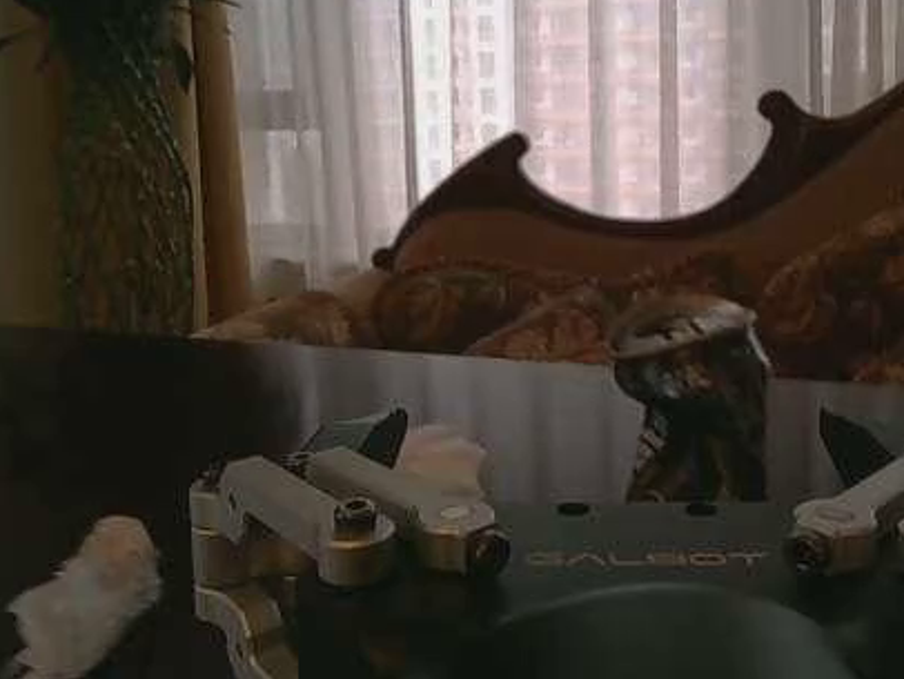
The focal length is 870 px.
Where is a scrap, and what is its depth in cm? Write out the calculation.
Location: (83, 595)
Opposite edges: (51, 576), (117, 646)
Span in the image = √((117 - 51)² + (646 - 576)²) = 96 px
True span ≈ 3.2 cm
Distance from the camera = focal length × true span / span in the image = 870 × 3.2 / 96 = 29.0 cm
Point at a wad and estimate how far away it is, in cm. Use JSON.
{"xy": [444, 457], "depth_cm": 35.5}
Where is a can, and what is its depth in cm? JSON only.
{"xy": [693, 357], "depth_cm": 29.5}
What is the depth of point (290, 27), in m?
2.629
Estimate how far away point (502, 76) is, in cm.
243.6
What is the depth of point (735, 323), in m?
0.303
